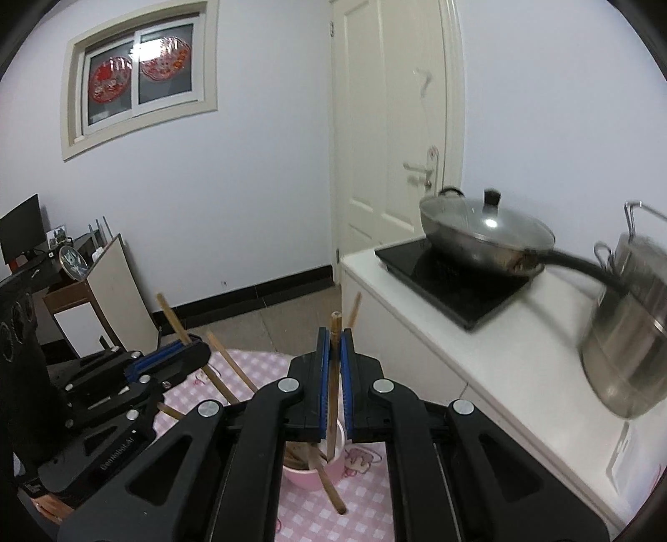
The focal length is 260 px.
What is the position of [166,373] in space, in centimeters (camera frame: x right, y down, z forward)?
(-9.6, 5.9, 11.8)

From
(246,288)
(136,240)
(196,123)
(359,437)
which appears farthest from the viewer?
(246,288)

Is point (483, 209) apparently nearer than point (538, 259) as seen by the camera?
No

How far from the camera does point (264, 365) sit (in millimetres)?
428

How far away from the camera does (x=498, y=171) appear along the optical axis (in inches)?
24.22

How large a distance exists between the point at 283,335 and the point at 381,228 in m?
0.819

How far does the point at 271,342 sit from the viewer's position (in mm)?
1407

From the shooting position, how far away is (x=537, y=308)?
41.7 cm

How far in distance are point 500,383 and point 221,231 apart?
1.550 metres

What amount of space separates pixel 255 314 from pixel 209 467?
5.478 feet

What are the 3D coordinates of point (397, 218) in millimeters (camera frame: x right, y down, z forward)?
(296, -245, 1134)

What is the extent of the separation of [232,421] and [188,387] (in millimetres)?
407

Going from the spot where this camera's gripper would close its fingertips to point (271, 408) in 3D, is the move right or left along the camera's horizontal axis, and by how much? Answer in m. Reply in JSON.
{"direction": "left", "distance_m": 0.019}

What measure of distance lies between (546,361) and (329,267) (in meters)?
1.684

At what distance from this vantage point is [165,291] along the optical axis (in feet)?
4.740

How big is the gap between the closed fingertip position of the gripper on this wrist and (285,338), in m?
1.383

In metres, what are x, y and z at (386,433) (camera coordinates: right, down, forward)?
(0.016, 0.049, 0.065)

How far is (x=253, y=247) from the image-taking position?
1.613 metres

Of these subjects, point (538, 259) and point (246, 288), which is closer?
point (538, 259)

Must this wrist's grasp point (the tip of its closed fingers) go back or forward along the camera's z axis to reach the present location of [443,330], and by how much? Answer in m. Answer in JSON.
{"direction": "forward", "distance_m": 0.266}

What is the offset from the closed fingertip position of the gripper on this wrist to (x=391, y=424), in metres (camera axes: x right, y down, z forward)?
(0.016, 0.009, -0.063)

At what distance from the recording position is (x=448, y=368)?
1.161 feet

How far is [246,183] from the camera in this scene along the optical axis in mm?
1407

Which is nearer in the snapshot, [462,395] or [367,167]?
[462,395]

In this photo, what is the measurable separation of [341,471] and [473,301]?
0.333 metres

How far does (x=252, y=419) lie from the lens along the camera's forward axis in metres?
0.063

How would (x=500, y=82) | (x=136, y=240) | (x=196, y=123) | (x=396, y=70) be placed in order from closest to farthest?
(x=500, y=82) < (x=396, y=70) < (x=196, y=123) < (x=136, y=240)
